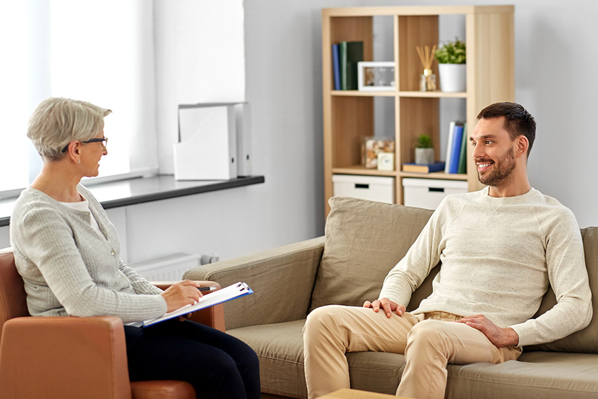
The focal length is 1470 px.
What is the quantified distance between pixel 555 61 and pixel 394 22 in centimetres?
91

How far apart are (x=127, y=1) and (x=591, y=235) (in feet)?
10.5

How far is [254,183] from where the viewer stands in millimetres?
7088

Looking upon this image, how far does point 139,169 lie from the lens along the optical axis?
723 centimetres

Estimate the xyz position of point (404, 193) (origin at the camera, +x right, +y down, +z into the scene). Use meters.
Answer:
(0.55, -0.03, 7.64)

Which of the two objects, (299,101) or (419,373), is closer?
(419,373)

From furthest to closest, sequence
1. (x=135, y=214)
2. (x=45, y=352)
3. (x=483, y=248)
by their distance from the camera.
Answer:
(x=135, y=214), (x=483, y=248), (x=45, y=352)

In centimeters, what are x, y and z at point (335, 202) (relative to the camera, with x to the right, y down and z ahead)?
(14, 1, 544)

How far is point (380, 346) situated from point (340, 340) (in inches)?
6.0

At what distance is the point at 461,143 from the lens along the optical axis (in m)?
7.36

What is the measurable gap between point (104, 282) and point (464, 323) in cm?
101

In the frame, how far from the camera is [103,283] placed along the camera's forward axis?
12.5 ft

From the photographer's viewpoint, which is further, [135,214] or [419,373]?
[135,214]

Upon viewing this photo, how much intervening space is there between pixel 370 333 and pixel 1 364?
1127mm

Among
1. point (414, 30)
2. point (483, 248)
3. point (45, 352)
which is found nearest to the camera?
point (45, 352)

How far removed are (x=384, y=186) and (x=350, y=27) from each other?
0.92 metres

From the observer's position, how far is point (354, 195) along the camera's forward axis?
7802mm

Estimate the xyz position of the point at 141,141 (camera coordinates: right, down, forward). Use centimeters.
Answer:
(-78, -28, 726)

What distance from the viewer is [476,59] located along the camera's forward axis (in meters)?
7.09

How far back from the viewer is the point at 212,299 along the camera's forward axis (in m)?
3.95

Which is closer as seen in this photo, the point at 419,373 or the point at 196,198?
the point at 419,373

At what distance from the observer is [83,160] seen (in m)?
3.76

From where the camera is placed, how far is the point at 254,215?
24.5 feet
